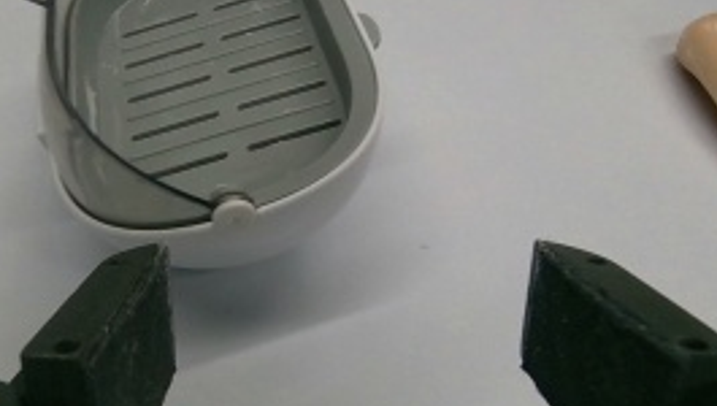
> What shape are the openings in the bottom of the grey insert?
Long, narrow slots
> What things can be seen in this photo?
A slotted container, a tan object, two black gripper fingers
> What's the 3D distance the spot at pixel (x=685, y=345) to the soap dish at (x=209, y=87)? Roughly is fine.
roughly 14 cm
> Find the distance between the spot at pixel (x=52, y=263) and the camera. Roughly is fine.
I'd estimate 16 cm.
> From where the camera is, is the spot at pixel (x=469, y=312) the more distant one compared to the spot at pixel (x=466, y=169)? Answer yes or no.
no
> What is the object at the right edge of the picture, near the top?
It is a smooth, rounded, tan object that is only partly in view.
